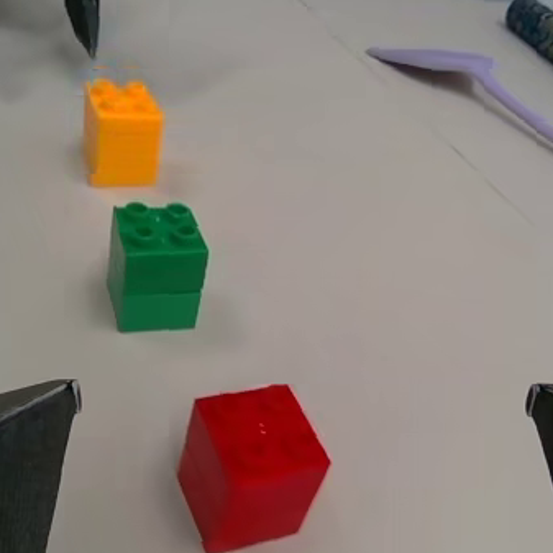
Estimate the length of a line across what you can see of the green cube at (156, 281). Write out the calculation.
Actual span ≈ 4.8 cm
Edge pixels: (155, 330), (160, 205)
Span in the image = sqrt((160 - 155)^2 + (330 - 205)^2) = 125 px
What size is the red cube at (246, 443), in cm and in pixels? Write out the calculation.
Actual span ≈ 4.6 cm
Edge pixels: (233, 392), (272, 538)
Span in the image = sqrt((272 - 233)^2 + (538 - 392)^2) = 151 px
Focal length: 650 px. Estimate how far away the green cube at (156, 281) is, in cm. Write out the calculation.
Distance = focal length * actual span / span in the image = 650 * 4.8 / 125 = 25.0 cm
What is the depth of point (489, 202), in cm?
41.2
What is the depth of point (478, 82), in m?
0.59
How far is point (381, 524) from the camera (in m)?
0.21
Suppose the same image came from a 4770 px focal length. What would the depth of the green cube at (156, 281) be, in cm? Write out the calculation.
Distance = focal length * actual span / span in the image = 4770 * 4.8 / 125 = 183.2 cm
